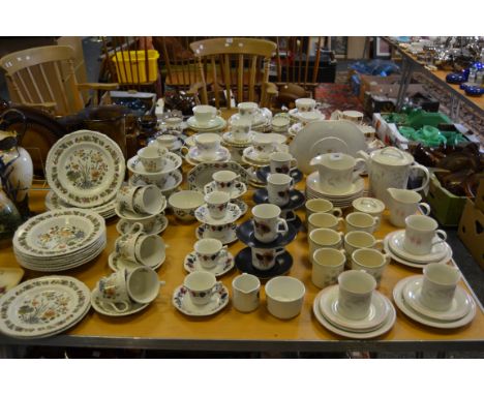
How much distance separates the camera from the teapot? Tell me briefly.
Its depth is about 1.9 m.
Is the floral patterned plate at (85,169) more than 3 m from where the picture was taken? Reply YES or NO.
NO
What is the distance between the camera and the bowl at (284,297)? Tell me briefly.
Roughly 1.6 m from the viewpoint.
